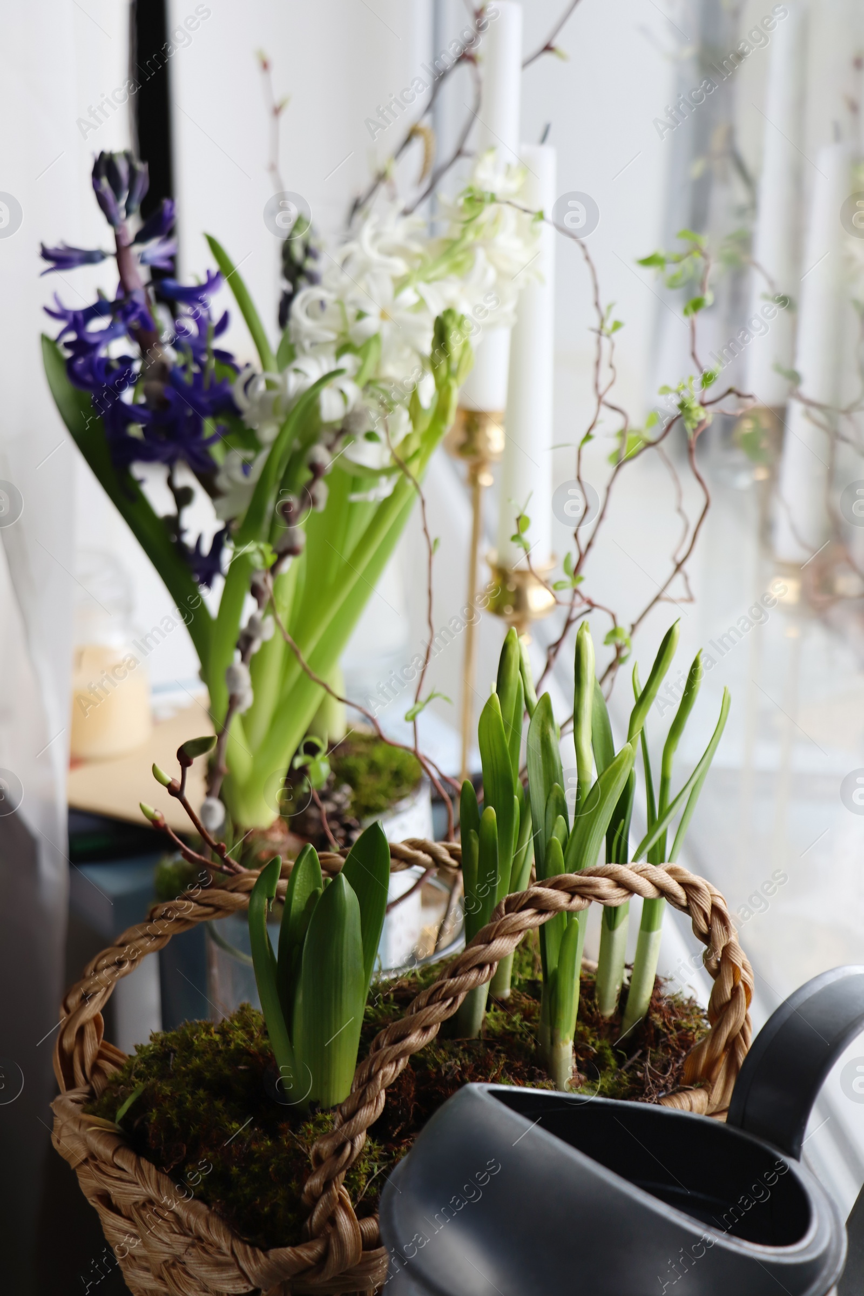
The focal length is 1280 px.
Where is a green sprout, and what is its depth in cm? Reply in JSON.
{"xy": [319, 966], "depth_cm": 39.6}
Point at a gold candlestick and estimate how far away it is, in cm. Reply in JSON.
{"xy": [478, 461], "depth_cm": 74.2}
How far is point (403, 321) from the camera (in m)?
0.57
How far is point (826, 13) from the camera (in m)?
0.56
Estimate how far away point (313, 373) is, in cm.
57.1
